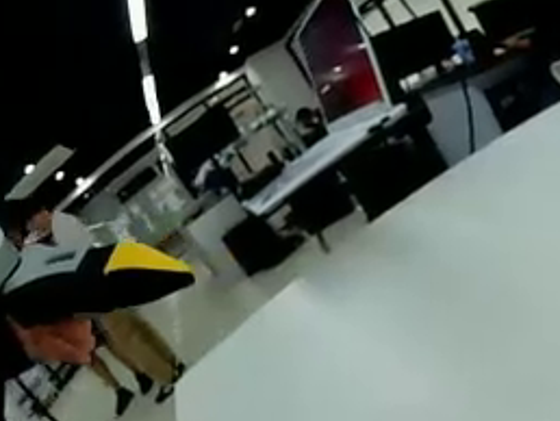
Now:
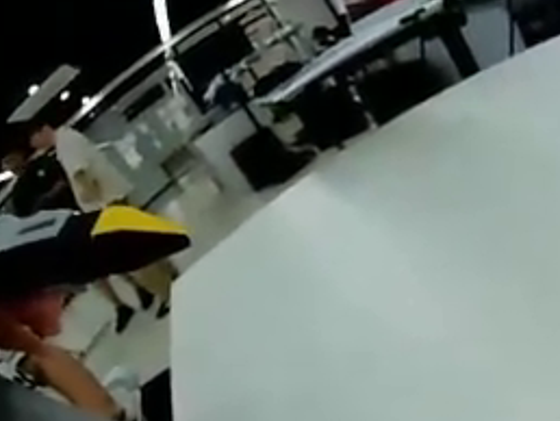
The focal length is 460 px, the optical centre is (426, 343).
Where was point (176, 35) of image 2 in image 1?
[166, 118]
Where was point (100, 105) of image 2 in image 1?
[94, 186]
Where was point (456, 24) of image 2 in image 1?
[422, 123]
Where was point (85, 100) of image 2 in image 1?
[79, 181]
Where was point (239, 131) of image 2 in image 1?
[230, 217]
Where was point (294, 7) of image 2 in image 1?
[277, 89]
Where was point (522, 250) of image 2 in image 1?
[475, 351]
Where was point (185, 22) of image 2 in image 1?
[174, 104]
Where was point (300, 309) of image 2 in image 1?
[294, 406]
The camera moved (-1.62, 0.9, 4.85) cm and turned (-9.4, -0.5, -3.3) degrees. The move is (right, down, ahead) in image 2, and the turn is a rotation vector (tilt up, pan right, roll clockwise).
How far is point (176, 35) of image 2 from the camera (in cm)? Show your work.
In image 1: (166, 118)
Lens distortion: too large to triangulate
Depth by eye ≈ 342.3 cm
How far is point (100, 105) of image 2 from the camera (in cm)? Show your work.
In image 1: (94, 186)
Lens distortion: too large to triangulate
Depth by eye ≈ 343.5 cm
